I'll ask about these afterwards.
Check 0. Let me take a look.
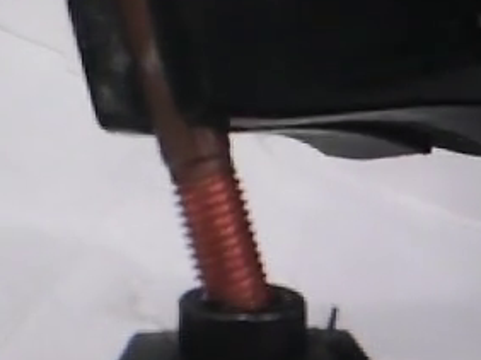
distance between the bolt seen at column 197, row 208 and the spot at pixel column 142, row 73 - 0.8 in
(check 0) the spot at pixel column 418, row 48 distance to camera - 4.7 in
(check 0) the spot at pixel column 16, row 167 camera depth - 21.3 in
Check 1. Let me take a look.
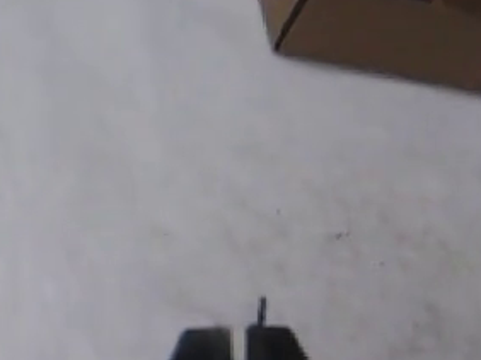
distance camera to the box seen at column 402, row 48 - 17.5 in
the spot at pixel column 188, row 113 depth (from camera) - 14.9 in
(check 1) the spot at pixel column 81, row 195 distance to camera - 12.8 in
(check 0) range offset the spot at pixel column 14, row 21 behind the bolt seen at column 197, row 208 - 20.9 in
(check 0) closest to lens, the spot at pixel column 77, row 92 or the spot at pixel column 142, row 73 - the spot at pixel column 142, row 73
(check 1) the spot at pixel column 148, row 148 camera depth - 14.0 in
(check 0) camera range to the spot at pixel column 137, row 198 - 22.1 in
